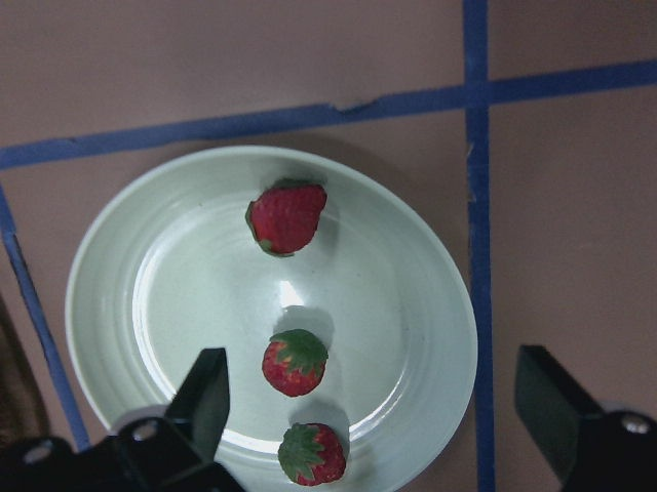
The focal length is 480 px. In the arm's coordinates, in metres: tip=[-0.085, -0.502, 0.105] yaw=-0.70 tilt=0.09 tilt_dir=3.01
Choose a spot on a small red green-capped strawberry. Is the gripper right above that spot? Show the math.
Small red green-capped strawberry: at (295, 358)
Going straight down, the gripper lands at: (375, 286)
Error right in the picture ≈ -0.037 m
Error up in the picture ≈ -0.030 m
Picture right, in the arm's axes = (cos(yaw), sin(yaw)) = (cos(-0.70), sin(-0.70)) = (0.765, -0.644)
Picture up, in the arm's axes = (-sin(yaw), cos(yaw)) = (0.644, 0.765)
Move = error right * picture right + error up * picture up = -0.037 * (0.765, -0.644) + (-0.030) * (0.644, 0.765) = (-0.048, 0.001) m
Goal = tip + move = (-0.085, -0.502) + (-0.048, 0.001) = (-0.133, -0.501) m
Distance to move = sqrt((-0.048)^2 + 0.001^2) = 0.048 m
Lined up (within 0.02 m)? 0.048 >= 0.02, so no
